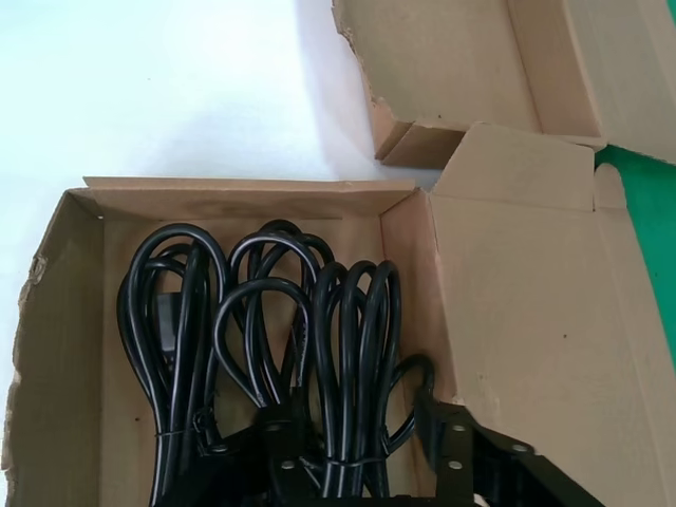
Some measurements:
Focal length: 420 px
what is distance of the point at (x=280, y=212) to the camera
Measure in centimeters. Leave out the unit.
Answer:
25.6
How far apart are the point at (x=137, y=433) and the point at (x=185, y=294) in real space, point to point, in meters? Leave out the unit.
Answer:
0.084
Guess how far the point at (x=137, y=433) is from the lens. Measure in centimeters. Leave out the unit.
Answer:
21.9
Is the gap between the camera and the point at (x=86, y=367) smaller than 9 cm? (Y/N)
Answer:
N
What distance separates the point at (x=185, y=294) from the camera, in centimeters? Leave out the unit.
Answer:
20.4
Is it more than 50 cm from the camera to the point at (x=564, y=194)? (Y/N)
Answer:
N
